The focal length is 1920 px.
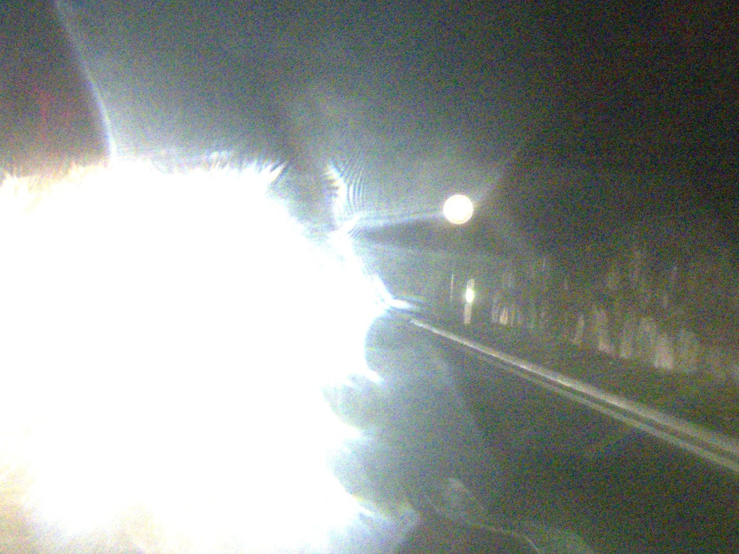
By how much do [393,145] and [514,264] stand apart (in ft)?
11.7

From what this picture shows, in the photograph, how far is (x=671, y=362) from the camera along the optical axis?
2240 cm

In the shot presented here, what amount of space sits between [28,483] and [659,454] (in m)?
5.29

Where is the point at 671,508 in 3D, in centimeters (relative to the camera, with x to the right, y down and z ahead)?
(185, 141, 1186)

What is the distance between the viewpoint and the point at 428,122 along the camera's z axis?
132 ft

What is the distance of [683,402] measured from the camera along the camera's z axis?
1853 centimetres

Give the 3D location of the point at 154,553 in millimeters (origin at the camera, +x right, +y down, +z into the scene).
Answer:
(-1104, 1412, 9871)

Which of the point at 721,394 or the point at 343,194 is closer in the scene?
the point at 721,394

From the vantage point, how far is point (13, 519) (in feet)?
36.0

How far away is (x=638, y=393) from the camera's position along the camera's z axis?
20.0 metres

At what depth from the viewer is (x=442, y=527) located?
36.6ft

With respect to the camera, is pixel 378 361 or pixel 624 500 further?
pixel 378 361

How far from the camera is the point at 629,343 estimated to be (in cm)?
2518

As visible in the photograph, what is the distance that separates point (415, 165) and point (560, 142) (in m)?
8.82

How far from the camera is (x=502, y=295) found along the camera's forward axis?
4048cm

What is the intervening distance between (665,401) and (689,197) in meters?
24.2

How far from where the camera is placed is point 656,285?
2400 cm

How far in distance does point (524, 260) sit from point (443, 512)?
37300mm

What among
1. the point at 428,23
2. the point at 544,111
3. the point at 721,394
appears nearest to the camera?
the point at 721,394

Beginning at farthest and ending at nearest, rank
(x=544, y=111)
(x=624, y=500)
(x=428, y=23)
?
1. (x=544, y=111)
2. (x=428, y=23)
3. (x=624, y=500)

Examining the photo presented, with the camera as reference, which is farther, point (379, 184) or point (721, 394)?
point (379, 184)

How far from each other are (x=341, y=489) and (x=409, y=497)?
0.51m

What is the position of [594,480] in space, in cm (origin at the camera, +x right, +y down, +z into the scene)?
(157, 142, 1352)
